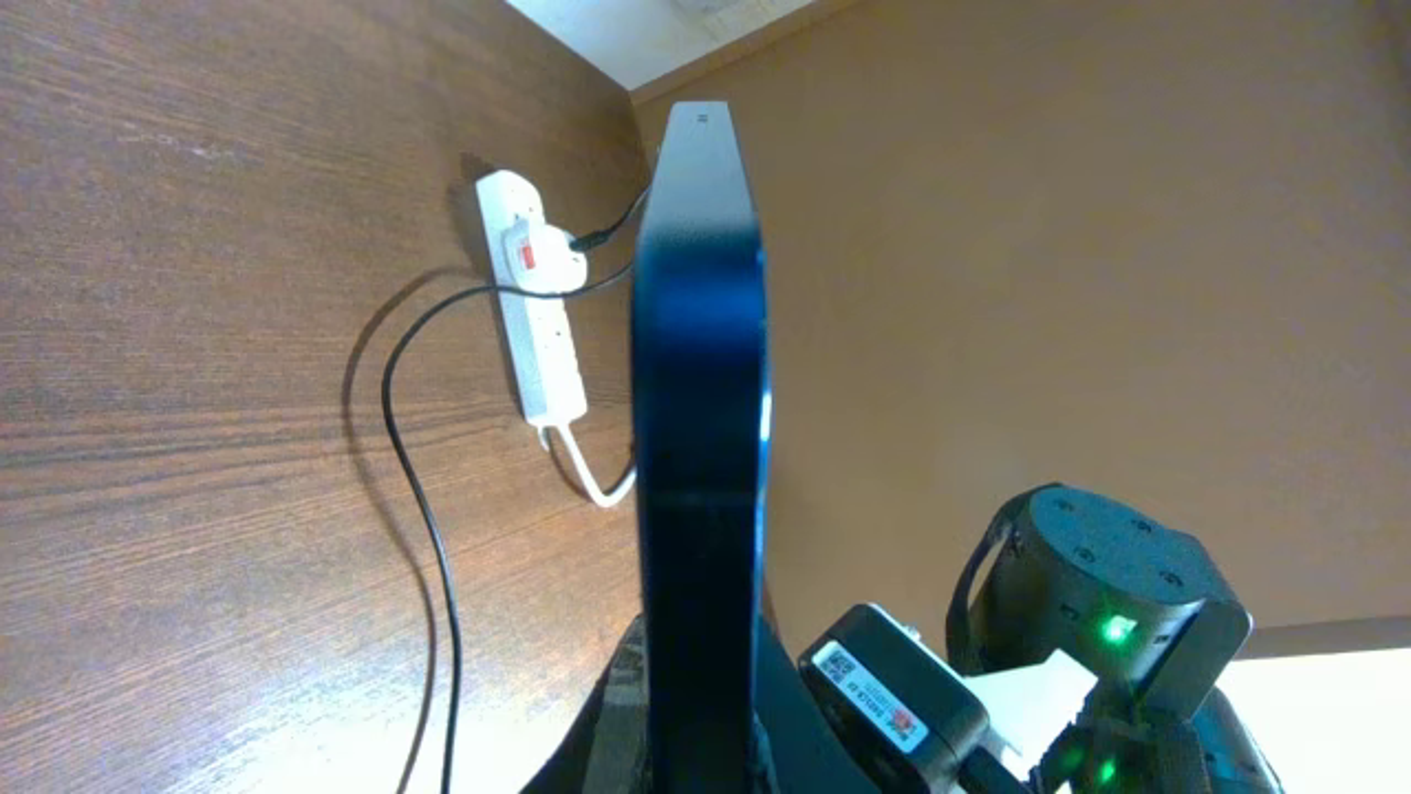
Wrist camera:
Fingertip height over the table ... 11 in.
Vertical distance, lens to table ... 13 in.
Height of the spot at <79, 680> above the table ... 0 in.
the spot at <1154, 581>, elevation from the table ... 14 in.
